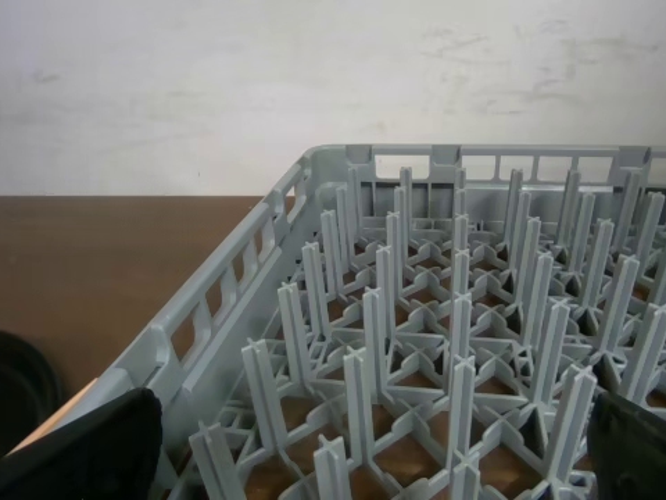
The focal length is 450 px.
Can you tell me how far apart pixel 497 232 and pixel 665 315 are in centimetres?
26.9

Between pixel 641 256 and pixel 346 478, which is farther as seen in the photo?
pixel 641 256

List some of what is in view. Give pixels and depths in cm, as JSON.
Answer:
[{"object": "rack", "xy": [489, 320], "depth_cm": 34.4}]

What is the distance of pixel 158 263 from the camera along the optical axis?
51.7 centimetres

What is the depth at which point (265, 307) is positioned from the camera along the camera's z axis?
36.5 cm

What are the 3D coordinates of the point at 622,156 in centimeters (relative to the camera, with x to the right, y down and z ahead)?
(31.0, -10.0, 45.4)

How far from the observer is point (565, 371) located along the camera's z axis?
29.5 centimetres

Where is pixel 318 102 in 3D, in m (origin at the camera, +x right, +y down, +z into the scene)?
(-0.017, -0.192, 0.589)

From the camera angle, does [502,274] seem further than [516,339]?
Yes

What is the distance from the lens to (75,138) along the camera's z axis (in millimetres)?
679

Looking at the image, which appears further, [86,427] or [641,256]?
[641,256]

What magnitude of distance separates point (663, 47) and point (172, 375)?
1.977 feet

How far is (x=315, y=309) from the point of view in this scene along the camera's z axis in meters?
0.345

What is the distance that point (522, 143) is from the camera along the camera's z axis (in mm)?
565

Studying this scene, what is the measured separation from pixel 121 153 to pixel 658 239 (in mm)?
696

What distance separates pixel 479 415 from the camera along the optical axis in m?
0.273

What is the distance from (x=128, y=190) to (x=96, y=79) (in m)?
0.160

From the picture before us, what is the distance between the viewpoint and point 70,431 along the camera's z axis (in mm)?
76
